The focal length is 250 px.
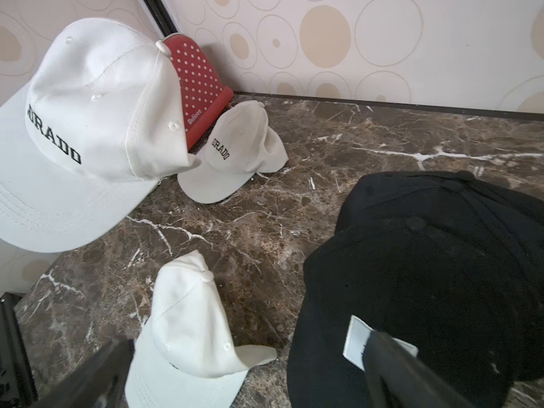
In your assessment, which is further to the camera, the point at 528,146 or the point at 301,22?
the point at 301,22

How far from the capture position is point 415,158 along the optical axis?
0.394m

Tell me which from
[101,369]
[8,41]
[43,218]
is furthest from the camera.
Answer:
[8,41]

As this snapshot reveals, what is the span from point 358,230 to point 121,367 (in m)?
0.206

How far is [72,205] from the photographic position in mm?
210

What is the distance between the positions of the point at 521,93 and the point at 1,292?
107.3 cm

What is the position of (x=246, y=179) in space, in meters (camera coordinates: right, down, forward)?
(-0.052, -0.045, 0.476)

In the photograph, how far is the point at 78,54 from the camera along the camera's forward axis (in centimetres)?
19.6

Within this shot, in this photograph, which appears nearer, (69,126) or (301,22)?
(69,126)

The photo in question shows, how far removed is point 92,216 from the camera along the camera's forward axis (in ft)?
0.683

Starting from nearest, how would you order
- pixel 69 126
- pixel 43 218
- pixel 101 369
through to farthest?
pixel 101 369, pixel 69 126, pixel 43 218

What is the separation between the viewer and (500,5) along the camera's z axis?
1.122 ft

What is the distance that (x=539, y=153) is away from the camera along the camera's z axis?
0.343 metres

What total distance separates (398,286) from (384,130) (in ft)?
1.036

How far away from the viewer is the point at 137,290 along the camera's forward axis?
0.415 meters

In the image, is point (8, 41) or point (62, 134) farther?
point (8, 41)

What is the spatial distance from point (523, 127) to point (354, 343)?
1.221 feet

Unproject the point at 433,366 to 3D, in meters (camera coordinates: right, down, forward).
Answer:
(0.119, 0.113, 0.194)

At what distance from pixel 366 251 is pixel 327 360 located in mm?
118

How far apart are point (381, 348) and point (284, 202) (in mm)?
338

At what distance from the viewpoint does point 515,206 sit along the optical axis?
0.240 m

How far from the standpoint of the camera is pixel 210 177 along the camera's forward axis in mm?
488

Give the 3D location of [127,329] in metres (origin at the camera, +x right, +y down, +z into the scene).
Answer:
(-0.239, 0.192, 0.380)
